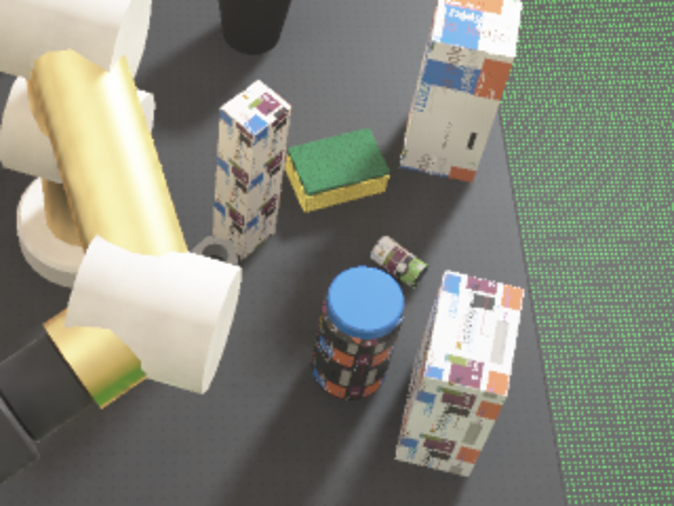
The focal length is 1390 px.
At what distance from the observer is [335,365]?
119.6 centimetres

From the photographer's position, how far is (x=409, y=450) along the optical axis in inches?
47.28

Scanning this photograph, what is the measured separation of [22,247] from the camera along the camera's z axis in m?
1.28

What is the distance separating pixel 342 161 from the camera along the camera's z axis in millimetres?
1345

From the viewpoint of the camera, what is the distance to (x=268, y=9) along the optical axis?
1.38 meters

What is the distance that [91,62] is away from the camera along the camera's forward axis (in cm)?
100.9

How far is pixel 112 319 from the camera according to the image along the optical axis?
958mm

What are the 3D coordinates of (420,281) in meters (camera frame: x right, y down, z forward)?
(0.079, 0.027, 1.323)

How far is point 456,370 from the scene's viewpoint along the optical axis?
3.589ft

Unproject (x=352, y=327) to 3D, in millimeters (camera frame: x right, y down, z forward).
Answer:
(13, 61, 1141)

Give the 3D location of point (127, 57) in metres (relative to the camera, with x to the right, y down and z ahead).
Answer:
(-0.158, -0.147, 1.051)

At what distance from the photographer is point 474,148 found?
1.34 meters
